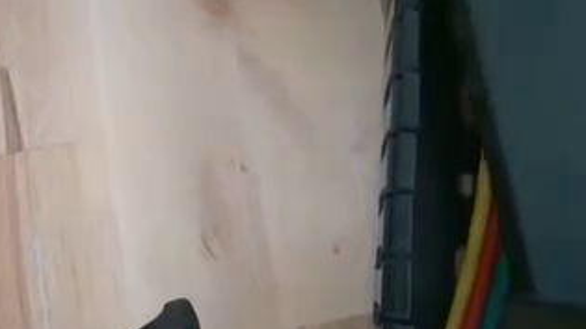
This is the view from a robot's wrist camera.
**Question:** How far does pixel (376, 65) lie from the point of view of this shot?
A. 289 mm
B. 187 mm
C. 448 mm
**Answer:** B. 187 mm

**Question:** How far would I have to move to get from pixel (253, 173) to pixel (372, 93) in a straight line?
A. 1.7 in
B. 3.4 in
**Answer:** A. 1.7 in

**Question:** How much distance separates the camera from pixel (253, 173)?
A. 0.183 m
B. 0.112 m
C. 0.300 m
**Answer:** A. 0.183 m

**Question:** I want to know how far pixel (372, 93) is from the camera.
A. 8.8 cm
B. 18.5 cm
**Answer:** B. 18.5 cm

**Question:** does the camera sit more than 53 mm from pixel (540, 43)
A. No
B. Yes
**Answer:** B. Yes

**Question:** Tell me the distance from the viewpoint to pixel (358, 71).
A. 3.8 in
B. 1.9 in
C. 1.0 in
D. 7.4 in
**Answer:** D. 7.4 in

